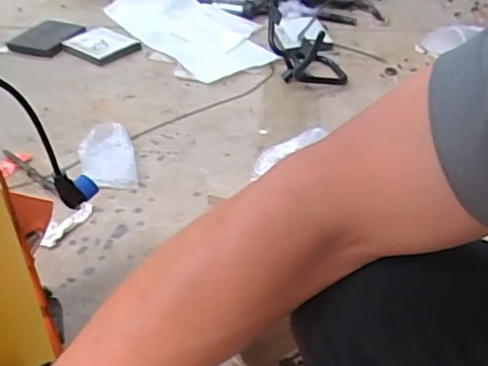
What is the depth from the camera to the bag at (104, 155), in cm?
125.1
